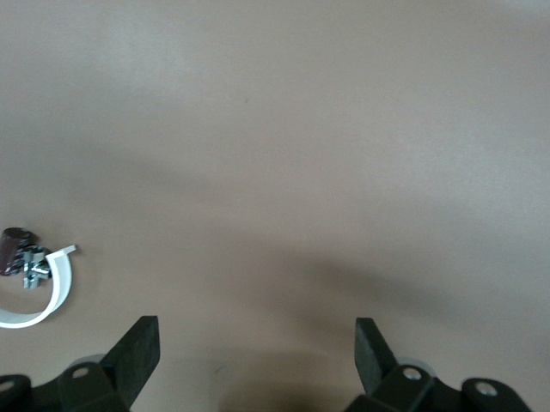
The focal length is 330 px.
3D distance between the spot at pixel 231,136 and the spot at pixel 480,165: 12.2 inches
viewer distance to the spot at pixel 231,136: 16.2 inches
point-to-point distance the spot at pixel 530,378–the spot at pixel 198,142: 22.3 inches
estimated depth of the spot at pixel 480,165: 16.0 inches
camera depth of the spot at pixel 209,269: 17.9 inches
measured depth of the spot at pixel 530,378: 18.6 inches
camera range to the spot at pixel 198,142: 16.3 inches
